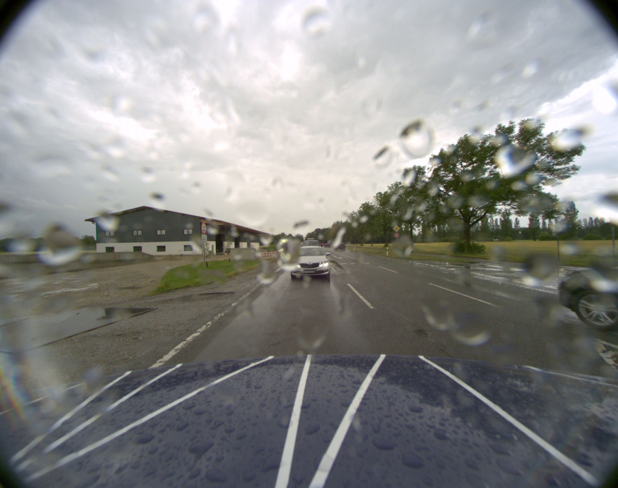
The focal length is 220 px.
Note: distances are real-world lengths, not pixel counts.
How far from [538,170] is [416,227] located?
56.1 feet

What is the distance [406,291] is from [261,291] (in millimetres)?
4950

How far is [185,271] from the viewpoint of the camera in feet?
59.7

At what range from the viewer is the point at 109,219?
46026mm

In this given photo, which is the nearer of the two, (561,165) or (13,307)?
(13,307)

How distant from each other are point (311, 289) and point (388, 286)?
2.75 m

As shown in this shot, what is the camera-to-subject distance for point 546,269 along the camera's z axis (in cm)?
1235

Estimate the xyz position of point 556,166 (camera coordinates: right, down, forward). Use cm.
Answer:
(2087, -673, 1837)

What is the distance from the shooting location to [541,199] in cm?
1695

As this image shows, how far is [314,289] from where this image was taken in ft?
25.6

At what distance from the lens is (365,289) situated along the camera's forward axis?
7626mm

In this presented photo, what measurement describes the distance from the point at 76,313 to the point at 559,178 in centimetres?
3192

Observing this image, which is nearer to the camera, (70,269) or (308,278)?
(308,278)

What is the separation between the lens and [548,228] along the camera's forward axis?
48.9ft

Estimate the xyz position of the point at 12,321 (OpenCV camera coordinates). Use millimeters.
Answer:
(-8812, 2215, 6420)

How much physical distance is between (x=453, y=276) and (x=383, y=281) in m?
4.01

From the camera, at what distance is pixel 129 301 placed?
840cm

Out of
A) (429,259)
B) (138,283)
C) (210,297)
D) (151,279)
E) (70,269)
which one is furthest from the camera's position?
(70,269)

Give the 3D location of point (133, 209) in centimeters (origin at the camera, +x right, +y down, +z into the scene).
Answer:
(-3664, -775, 4506)

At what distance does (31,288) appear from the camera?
12.7m

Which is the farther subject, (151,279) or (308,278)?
(151,279)

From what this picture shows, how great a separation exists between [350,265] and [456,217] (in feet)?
54.4

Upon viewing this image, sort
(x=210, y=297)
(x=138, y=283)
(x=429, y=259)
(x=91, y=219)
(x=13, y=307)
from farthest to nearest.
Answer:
(x=91, y=219), (x=429, y=259), (x=138, y=283), (x=13, y=307), (x=210, y=297)
